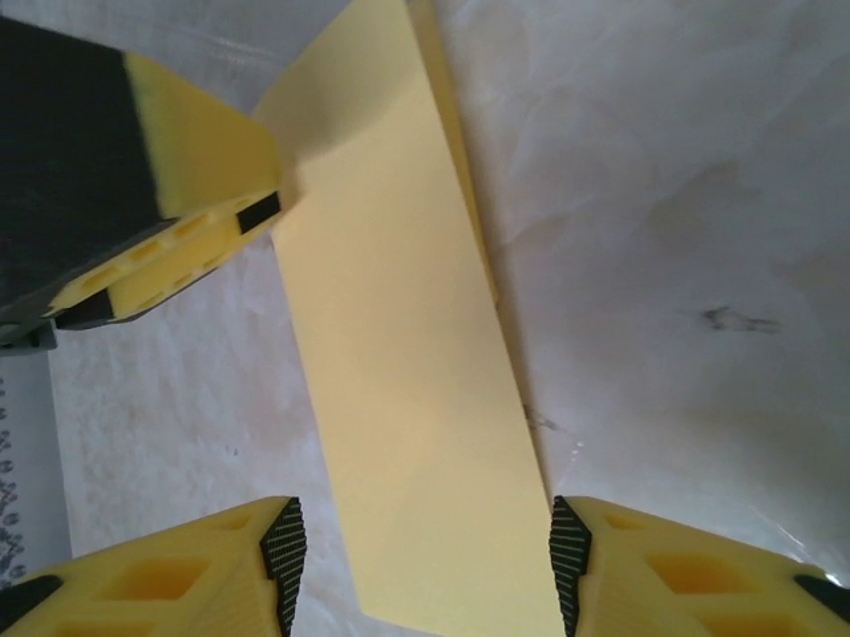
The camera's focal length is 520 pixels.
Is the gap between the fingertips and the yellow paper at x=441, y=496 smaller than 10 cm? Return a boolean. true
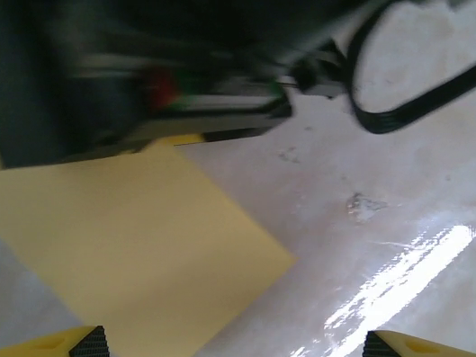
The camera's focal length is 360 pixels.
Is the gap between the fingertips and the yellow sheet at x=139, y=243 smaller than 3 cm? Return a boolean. false
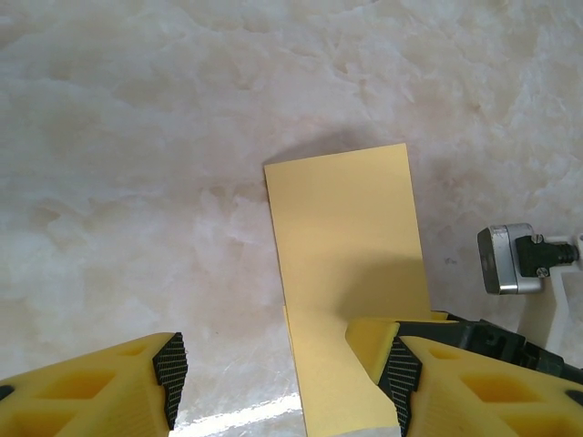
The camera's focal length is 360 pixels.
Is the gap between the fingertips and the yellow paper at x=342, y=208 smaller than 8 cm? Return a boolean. false
